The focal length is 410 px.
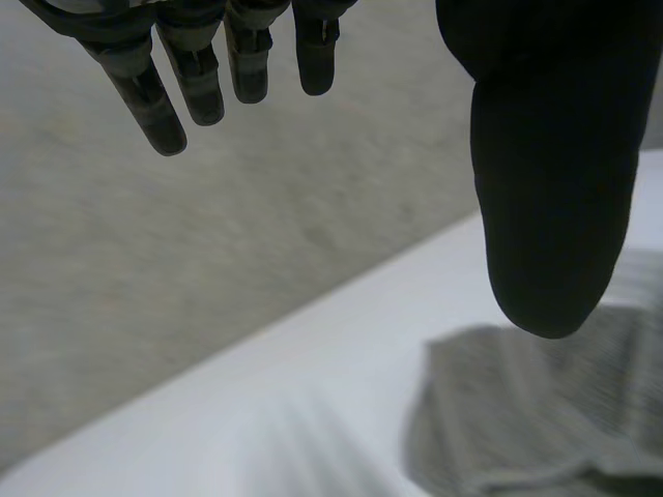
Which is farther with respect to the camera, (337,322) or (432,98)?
(432,98)

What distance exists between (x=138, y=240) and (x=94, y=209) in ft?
0.237

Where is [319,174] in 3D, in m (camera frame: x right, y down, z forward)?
(-0.022, -0.133, 0.697)

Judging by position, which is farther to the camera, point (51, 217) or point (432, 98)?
point (432, 98)

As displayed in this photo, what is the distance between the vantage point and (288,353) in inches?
22.76

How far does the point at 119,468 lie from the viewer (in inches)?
18.93

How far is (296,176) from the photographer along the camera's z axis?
2.241 feet

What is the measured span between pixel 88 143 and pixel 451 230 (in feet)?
2.049

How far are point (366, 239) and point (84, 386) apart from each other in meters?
0.508

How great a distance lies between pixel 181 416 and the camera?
53.4cm

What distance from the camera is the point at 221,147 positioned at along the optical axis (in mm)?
633

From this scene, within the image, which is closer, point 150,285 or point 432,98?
point 150,285

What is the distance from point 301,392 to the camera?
477 mm

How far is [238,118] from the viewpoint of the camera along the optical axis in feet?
2.092

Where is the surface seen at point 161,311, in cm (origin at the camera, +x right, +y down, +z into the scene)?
(-26.7, 9.2, 63.2)

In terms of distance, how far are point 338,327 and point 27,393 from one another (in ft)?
1.503

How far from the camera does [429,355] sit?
45.4 cm

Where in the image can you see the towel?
(518, 414)
